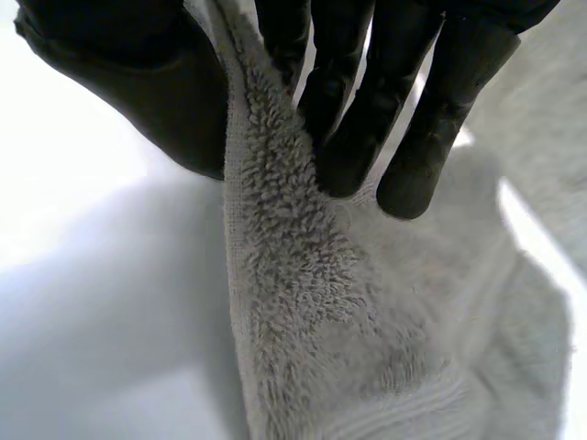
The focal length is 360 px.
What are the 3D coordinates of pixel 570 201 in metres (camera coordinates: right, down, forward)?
(0.391, -0.022, 0.500)

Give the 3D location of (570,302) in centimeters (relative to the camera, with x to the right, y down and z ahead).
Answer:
(35.1, 10.7, 44.9)

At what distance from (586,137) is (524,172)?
8.4 cm

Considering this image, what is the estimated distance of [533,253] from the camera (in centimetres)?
46.2

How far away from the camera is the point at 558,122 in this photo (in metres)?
0.497

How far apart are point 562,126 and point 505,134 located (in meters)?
0.070

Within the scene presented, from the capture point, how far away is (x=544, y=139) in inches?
20.09

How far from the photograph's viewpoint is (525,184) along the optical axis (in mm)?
534

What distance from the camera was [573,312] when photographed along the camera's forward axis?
44.0 cm

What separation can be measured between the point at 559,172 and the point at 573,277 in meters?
0.146

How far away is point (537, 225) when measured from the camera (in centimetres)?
52.2

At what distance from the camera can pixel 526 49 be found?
1.680 ft

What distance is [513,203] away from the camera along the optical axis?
520mm

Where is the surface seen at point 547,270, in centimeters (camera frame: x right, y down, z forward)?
(32.9, 6.9, 45.9)

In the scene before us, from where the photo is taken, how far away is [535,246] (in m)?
0.479
